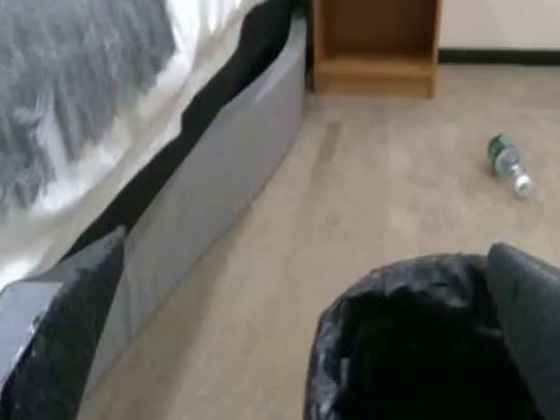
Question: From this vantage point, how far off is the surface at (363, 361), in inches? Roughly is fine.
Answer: About 16 in.

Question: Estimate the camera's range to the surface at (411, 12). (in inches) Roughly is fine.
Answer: About 67 in.

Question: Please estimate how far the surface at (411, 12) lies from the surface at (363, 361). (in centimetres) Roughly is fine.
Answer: About 148 cm.

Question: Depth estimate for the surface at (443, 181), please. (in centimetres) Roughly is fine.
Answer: About 117 cm.

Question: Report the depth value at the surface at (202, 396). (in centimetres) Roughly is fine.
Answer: About 70 cm.

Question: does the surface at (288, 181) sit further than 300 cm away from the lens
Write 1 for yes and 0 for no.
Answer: 0

